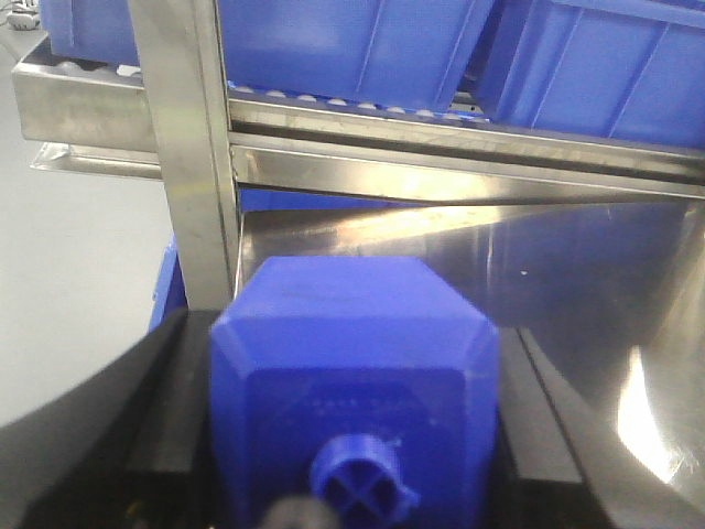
the spot at (694, 125) camera depth (metres) = 0.625
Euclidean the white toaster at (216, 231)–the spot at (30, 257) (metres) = white toaster not visible
foreground pick, the spot at (518, 267) vs the spot at (98, 217) = spot at (518, 267)
the steel upright post distance to camera (metres) = 0.496
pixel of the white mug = not in this picture
